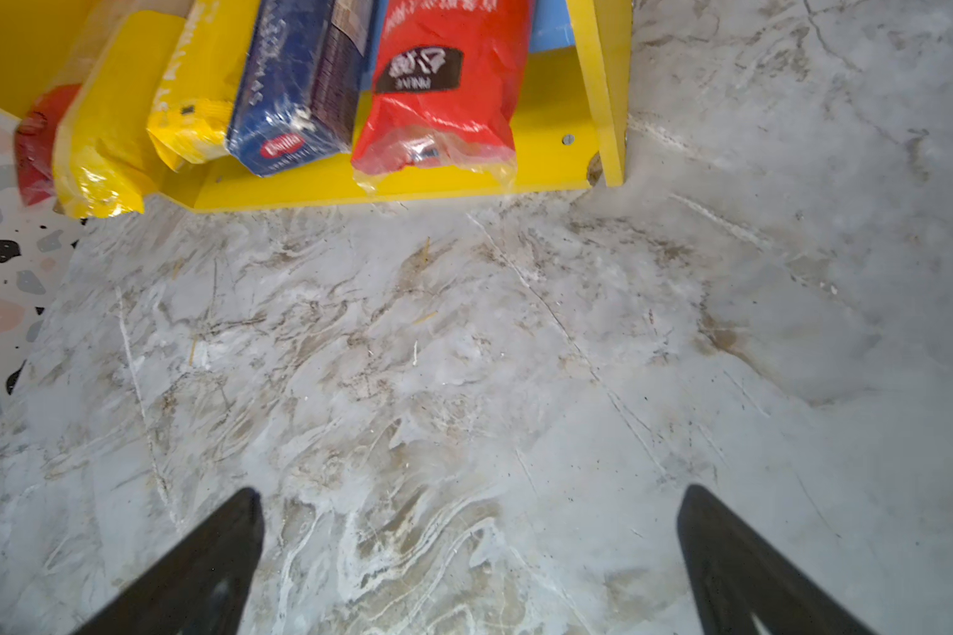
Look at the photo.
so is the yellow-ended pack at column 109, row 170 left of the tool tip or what yep
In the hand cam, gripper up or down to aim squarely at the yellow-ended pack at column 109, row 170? up
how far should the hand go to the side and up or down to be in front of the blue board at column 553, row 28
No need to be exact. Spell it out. right four centimetres / up nine centimetres
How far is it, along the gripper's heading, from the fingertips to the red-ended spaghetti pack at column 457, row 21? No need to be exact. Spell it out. fifteen centimetres
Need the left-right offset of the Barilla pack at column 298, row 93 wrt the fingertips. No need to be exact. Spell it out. left eight centimetres
